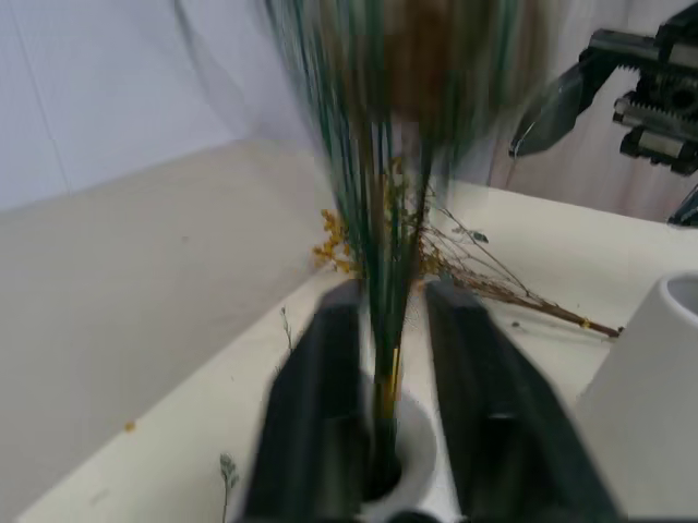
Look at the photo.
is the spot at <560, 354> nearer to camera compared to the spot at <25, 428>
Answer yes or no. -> no
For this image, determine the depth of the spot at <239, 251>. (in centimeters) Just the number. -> 48
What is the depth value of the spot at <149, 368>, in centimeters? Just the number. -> 32
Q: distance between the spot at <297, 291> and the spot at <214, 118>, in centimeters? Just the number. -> 53
